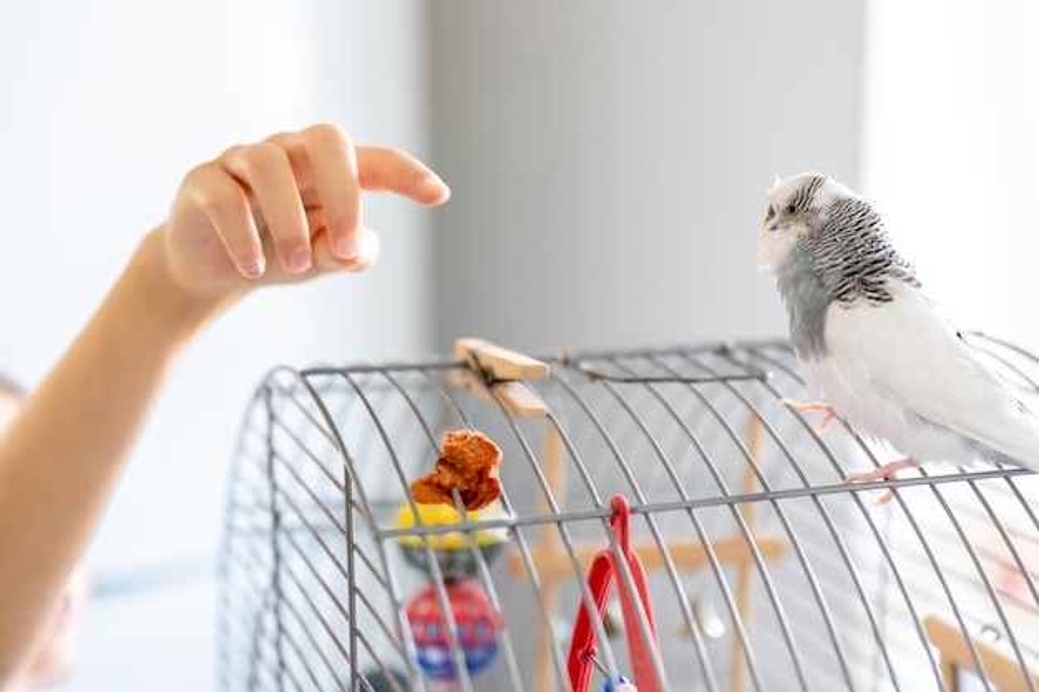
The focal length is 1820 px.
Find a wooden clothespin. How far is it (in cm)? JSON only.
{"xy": [500, 375], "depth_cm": 82.9}
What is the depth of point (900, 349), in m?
0.725
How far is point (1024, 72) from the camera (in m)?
1.235
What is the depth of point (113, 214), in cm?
112.3
